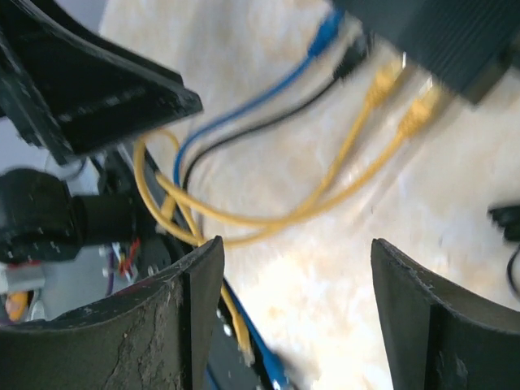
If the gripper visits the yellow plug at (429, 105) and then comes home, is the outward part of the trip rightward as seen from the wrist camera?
yes
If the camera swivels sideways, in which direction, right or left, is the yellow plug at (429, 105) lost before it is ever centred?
left
